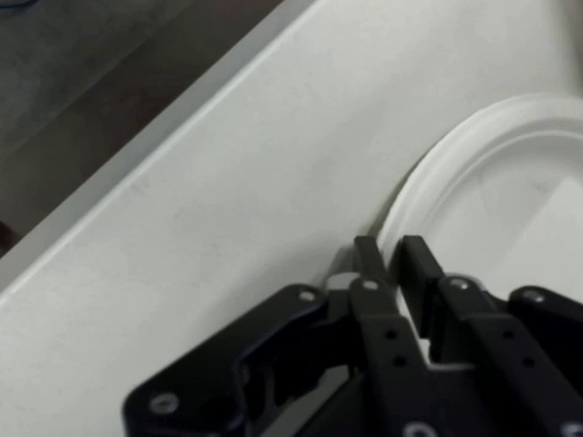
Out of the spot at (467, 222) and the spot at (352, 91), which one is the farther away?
the spot at (467, 222)
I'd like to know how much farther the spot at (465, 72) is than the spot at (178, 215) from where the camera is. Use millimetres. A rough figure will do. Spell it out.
forty millimetres
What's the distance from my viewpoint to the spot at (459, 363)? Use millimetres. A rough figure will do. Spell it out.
one hundred six millimetres
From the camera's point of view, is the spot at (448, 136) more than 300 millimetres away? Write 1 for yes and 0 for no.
0
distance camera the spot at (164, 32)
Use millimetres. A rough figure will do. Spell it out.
eight hundred sixty-one millimetres
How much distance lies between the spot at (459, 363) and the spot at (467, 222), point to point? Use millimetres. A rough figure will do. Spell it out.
ninety-seven millimetres
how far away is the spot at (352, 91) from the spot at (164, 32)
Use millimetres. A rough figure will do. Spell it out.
eight hundred seventeen millimetres
